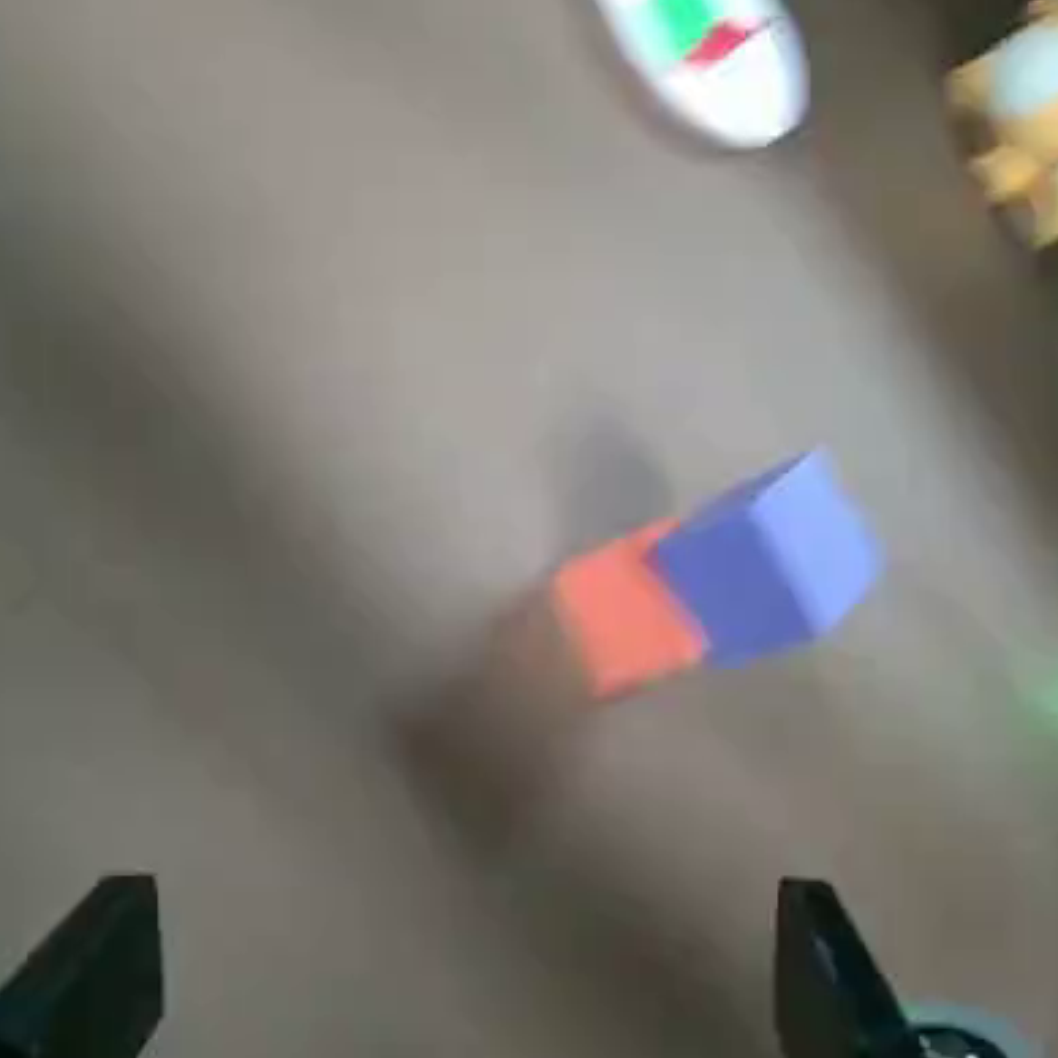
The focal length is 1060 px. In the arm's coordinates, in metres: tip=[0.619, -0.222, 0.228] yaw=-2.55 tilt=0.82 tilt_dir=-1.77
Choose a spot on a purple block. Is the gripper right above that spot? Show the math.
Purple block: at (773, 558)
Where the gripper would land: (68, 953)
Error right in the image: about 0.208 m
Error up in the image: about 0.147 m
Image right, in the arm's axes = (cos(yaw), sin(yaw)) = (cos(-2.55), sin(-2.55)) = (-0.830, -0.558)
Image up, in the arm's axes = (-sin(yaw), cos(yaw)) = (0.558, -0.830)
Move = error right * image right + error up * image up = 0.208 * (-0.830, -0.558) + 0.147 * (0.558, -0.830) = (-0.091, -0.238) m
New position = tip + move = (0.619, -0.222) + (-0.091, -0.238) = (0.528, -0.460) m
Length of the move = sqrt((-0.091)^2 + (-0.238)^2) = 0.255 m
Lined up (within 0.02 m)? 0.255 >= 0.02, so no
